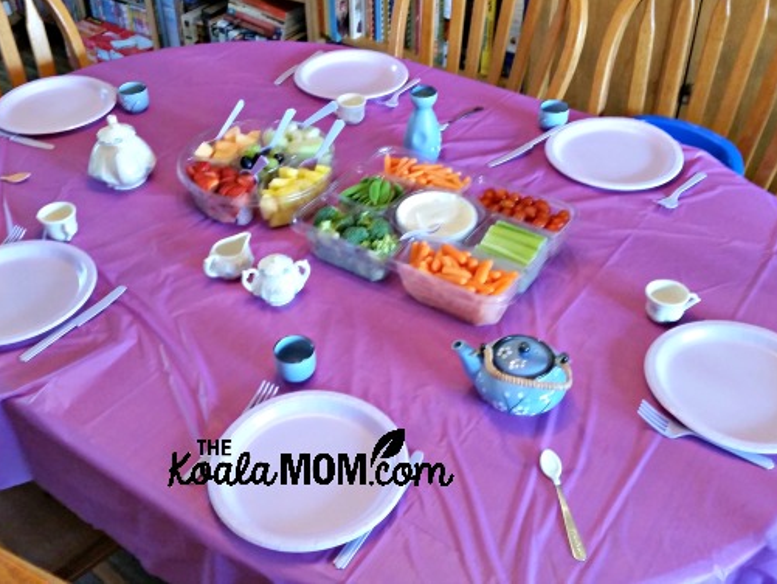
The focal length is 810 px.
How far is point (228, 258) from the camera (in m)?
1.23
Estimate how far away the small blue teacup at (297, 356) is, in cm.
105.9
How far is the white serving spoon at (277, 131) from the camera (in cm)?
141.0
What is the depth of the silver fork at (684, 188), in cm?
137.5
